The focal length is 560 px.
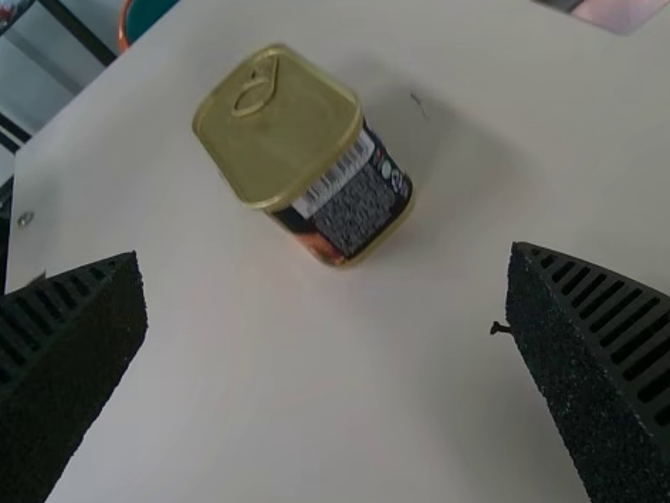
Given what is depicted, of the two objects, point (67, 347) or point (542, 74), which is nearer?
point (67, 347)

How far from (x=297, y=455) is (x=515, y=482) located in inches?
3.05

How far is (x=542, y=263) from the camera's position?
0.355ft

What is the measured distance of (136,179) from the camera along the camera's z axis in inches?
15.11

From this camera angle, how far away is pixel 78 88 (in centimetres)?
273.6

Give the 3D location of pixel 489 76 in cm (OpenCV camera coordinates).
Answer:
(6.7, -7.6, 24.1)

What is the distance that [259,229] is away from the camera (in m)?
0.275

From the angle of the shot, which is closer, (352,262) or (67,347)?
(67,347)

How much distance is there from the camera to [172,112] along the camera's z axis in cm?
41.0

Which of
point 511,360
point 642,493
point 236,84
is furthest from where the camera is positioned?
point 236,84

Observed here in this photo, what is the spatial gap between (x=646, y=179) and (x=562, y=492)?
0.328ft

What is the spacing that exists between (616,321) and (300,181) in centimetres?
12.6

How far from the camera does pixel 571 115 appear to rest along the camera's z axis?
0.666 feet

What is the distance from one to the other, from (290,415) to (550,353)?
12.5 centimetres

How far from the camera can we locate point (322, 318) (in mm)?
220

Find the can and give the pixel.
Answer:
(288, 137)

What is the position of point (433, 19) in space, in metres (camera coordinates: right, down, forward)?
(0.051, -0.120, 0.287)

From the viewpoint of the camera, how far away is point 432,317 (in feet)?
0.627
